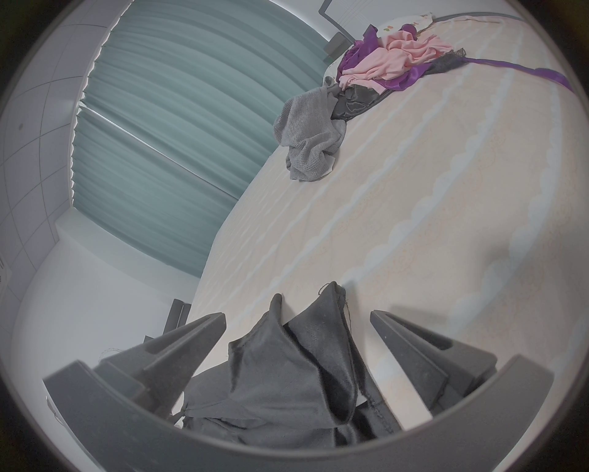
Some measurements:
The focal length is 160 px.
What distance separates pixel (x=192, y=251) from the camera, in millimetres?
2074 millimetres
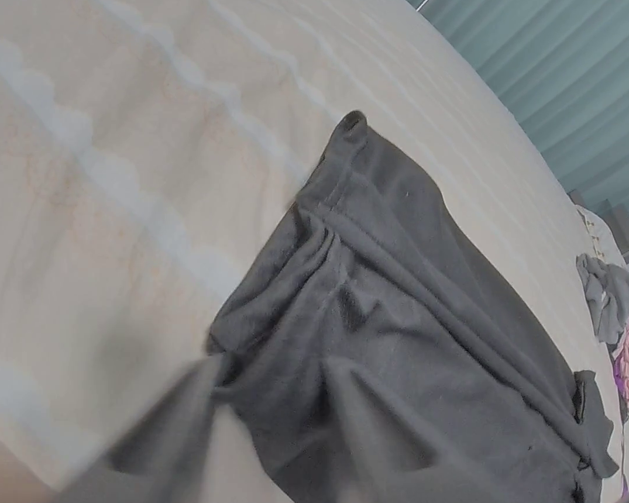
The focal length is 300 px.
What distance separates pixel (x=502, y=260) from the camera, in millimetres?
294 millimetres
